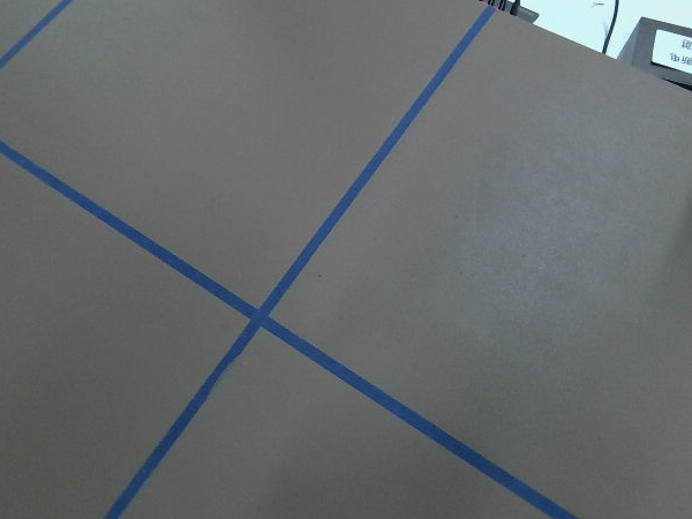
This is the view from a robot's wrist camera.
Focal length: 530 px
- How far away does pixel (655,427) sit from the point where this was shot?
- 394 millimeters or so.
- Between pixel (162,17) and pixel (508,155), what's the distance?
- Roughly 389 millimeters in a straight line.
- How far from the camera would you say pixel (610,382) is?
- It's roughly 408 millimeters from the lens.
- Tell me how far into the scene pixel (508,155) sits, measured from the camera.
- Around 485 millimeters.
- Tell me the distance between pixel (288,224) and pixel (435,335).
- I get 158 millimeters.
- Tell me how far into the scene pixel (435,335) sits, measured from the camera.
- It's about 427 millimeters away.
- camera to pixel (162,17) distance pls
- It's roughly 565 millimeters from the lens.
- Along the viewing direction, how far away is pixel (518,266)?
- It's about 445 millimeters away.
